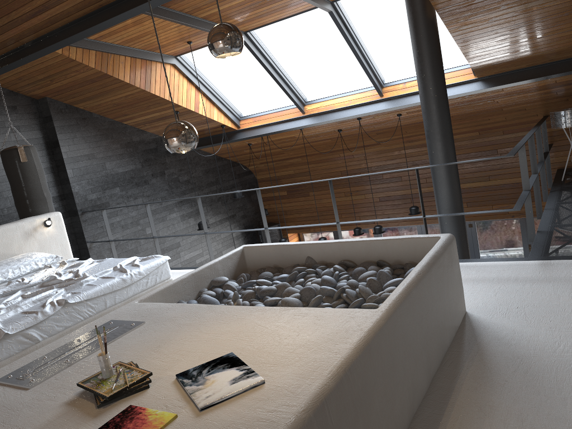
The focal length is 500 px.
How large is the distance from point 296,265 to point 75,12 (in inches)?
132

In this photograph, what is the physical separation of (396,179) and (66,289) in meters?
7.07

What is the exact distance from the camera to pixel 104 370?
2.11 m

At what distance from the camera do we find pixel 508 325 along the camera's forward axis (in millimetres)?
3170

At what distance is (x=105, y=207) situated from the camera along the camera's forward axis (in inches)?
306

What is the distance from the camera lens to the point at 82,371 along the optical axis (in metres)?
2.33

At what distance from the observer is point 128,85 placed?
6687 mm

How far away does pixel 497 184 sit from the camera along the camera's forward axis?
8.66 metres

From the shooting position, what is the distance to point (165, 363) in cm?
224

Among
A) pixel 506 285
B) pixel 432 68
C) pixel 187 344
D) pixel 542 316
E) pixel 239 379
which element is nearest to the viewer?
pixel 239 379

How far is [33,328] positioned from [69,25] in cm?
334

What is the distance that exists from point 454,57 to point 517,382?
5009 millimetres

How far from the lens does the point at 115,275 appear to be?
399cm

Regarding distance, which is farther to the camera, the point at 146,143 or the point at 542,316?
the point at 146,143

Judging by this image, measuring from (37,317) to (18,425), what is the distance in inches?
60.0

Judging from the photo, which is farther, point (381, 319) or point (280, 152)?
point (280, 152)

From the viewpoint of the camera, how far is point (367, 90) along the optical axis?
7.26m

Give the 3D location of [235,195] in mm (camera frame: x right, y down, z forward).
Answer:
(-859, -310, 8420)

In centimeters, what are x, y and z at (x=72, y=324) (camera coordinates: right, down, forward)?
(-152, 79, 354)

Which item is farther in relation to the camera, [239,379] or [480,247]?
[480,247]

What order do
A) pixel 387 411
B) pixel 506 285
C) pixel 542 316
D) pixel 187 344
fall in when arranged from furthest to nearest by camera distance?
pixel 506 285 > pixel 542 316 > pixel 187 344 > pixel 387 411

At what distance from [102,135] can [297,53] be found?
334 cm

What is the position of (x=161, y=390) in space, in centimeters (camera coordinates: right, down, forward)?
(-50, 71, 199)
